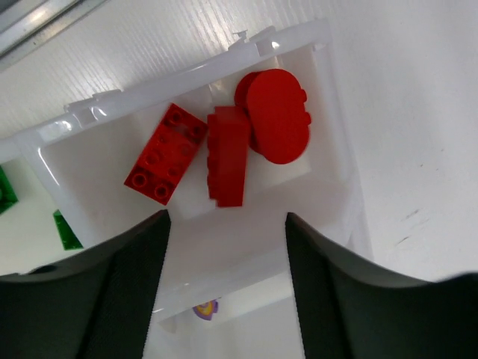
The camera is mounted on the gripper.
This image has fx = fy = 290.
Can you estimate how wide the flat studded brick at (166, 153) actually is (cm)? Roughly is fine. Close to 3 centimetres.
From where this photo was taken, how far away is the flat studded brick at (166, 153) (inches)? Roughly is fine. Approximately 8 inches.
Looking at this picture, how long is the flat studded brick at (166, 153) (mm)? close to 64 millimetres
